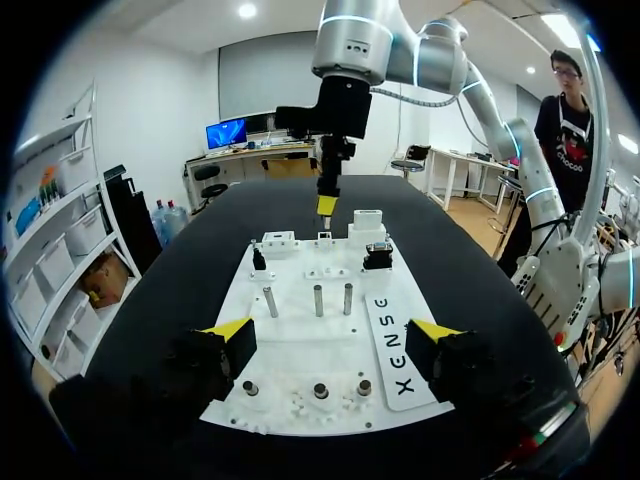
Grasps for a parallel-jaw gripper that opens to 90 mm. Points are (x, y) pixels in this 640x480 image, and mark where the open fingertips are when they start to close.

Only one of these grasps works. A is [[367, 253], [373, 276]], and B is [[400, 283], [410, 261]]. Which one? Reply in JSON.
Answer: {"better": "A", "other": "misses"}

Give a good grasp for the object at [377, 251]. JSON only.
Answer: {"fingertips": [[356, 260], [399, 265]]}

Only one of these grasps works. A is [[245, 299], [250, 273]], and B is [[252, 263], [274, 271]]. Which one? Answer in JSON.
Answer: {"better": "B", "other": "misses"}

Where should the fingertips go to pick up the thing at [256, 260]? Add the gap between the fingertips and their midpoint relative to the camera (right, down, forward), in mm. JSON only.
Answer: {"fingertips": [[241, 268], [281, 269]], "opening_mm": 59, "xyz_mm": [-94, 33, 276]}

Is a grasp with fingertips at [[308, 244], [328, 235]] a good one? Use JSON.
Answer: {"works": false, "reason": "slips"}

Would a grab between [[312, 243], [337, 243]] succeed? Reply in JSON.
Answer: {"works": true}

